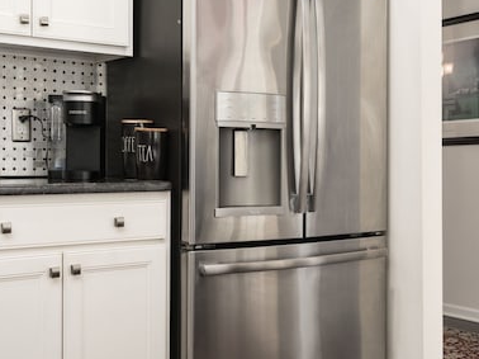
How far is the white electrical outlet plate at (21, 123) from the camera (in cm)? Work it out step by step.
Edge pixels: (21, 107), (21, 142)
True size ≈ 13.3 cm
Size in the image = 142 - 107 = 35 px
Focal length ≈ 720 px
Depth = focal length × true size / size in the image = 720 × 13.3 / 35 = 273.6 cm
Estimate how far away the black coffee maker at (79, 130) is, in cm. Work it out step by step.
Edge pixels: (76, 90), (76, 182)
True size ≈ 32.7 cm
Size in the image = 182 - 90 = 92 px
Depth = focal length × true size / size in the image = 720 × 32.7 / 92 = 255.9 cm
